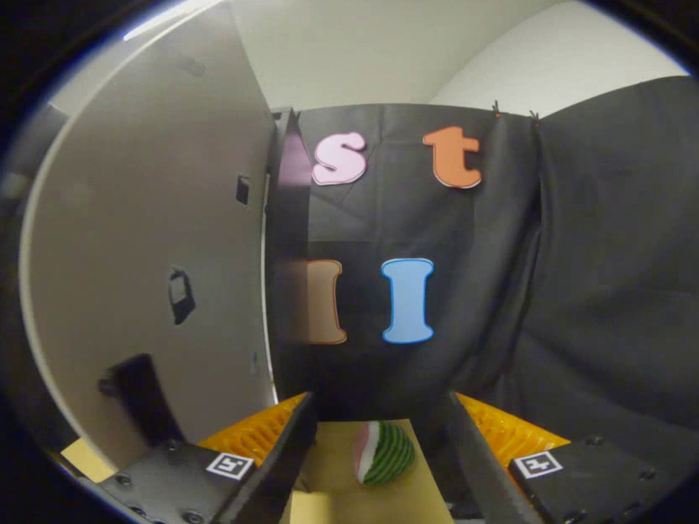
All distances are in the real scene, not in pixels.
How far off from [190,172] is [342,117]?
0.835 m

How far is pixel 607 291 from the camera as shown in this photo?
46.0cm

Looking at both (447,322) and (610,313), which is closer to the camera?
(610,313)

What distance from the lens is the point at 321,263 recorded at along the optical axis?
2.851 ft

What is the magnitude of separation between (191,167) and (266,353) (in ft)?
1.095

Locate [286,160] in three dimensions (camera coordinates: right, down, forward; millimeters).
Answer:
(-114, -204, 446)

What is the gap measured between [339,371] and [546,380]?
0.698 metres

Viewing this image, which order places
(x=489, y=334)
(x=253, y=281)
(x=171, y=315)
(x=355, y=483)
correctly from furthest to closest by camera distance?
(x=489, y=334) > (x=355, y=483) > (x=253, y=281) > (x=171, y=315)

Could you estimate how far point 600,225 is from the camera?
0.503 metres

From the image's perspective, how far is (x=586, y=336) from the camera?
50.3cm

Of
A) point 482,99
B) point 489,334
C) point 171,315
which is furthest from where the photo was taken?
point 482,99

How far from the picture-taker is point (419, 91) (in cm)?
180.7

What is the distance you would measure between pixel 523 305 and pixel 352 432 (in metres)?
0.750

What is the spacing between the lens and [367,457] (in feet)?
1.665

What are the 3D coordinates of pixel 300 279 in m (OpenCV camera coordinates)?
(-0.117, 0.045, 0.641)

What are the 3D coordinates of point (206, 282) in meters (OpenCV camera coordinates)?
(-0.150, 0.020, 0.259)

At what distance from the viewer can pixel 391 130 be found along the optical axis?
33.29 inches

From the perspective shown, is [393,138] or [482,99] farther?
[482,99]

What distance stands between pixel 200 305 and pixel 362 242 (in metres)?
0.658

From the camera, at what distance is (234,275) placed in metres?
0.324

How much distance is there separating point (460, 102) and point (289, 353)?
73.30 inches

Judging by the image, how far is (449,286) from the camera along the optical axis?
32.54 inches

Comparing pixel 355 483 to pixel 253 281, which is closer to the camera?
pixel 253 281
